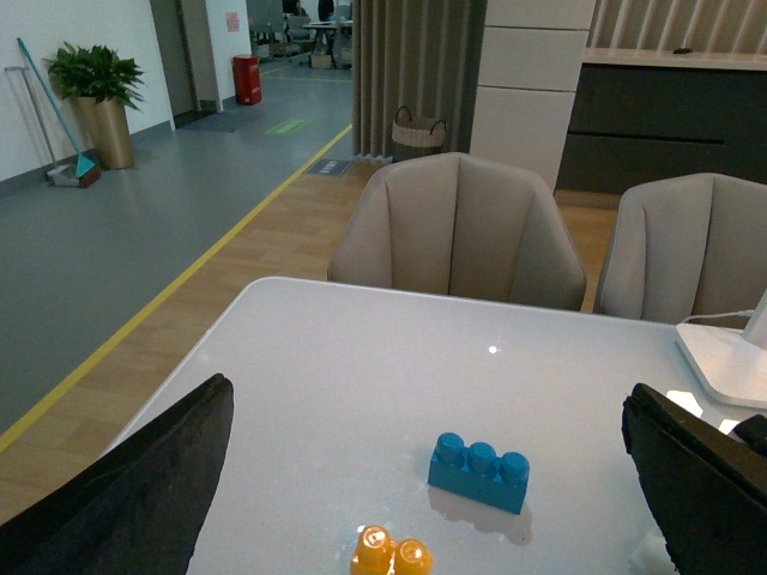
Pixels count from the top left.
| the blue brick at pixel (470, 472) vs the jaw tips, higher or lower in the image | lower |
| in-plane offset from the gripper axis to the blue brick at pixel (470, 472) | right 3.0 inches, down 12.0 inches |
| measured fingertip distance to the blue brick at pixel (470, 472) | 15.4 inches |
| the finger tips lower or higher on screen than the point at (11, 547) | higher |
